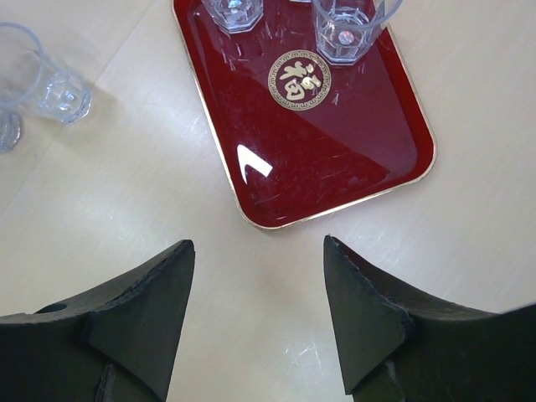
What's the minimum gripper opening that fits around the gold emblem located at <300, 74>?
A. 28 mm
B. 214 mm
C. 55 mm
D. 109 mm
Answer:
C. 55 mm
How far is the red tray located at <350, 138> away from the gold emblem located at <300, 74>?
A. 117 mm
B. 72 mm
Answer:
B. 72 mm
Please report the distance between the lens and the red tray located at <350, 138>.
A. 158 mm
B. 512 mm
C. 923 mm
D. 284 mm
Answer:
D. 284 mm
